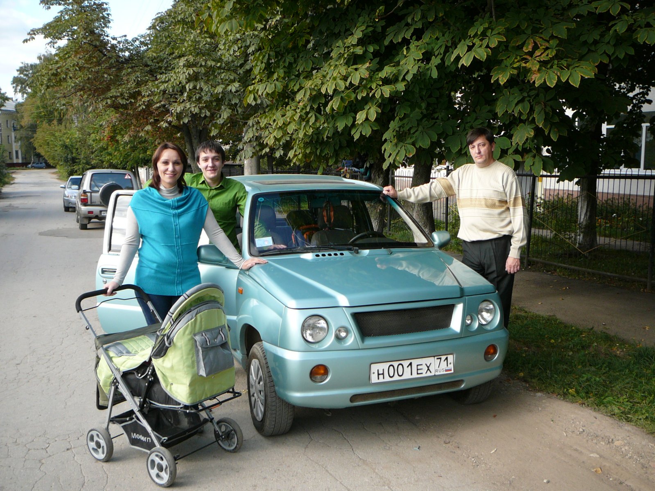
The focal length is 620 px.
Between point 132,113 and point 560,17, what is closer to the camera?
point 560,17

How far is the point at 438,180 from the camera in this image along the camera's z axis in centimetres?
569

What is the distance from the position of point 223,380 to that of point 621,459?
2.50 metres

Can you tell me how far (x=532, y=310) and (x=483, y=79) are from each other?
2.88m

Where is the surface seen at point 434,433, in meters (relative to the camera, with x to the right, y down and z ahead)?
(0.73, 1.29, 4.23)

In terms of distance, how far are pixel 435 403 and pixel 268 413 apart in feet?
4.71

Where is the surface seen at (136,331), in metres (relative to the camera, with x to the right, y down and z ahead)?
(-1.23, 0.55, 3.95)

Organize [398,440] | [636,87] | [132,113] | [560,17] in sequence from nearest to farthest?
[398,440], [560,17], [636,87], [132,113]

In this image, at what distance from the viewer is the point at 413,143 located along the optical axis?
679 cm

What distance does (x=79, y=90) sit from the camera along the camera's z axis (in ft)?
70.2

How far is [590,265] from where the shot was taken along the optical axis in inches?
397

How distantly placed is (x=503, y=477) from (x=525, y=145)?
11.9 feet

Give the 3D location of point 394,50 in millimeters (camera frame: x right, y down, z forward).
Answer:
(764, -2237, 7094)

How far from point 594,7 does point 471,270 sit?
304 cm

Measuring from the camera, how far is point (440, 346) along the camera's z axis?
392cm

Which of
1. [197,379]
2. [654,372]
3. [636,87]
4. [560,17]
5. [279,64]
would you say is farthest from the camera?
[636,87]

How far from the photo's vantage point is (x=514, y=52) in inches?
233

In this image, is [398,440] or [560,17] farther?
[560,17]

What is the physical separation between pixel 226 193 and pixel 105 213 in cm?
1498

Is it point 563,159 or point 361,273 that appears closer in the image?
point 361,273

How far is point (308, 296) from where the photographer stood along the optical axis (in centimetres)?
379

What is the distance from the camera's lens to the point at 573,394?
188 inches

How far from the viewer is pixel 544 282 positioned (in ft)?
31.2
